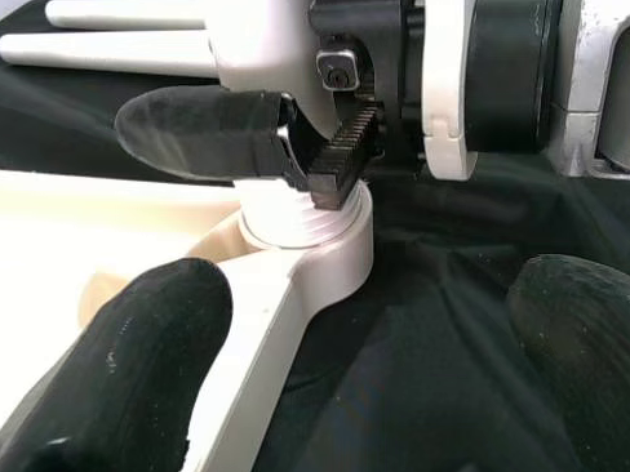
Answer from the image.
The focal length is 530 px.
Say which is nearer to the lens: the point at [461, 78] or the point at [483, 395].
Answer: The point at [461, 78] is the nearer one.
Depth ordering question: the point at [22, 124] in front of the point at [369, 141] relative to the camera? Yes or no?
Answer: no
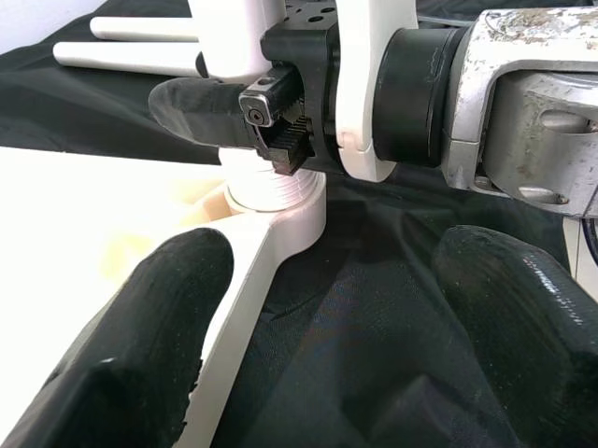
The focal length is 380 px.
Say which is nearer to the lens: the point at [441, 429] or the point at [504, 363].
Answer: The point at [504, 363] is the nearer one.
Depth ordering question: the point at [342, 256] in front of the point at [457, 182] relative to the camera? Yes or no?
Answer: no
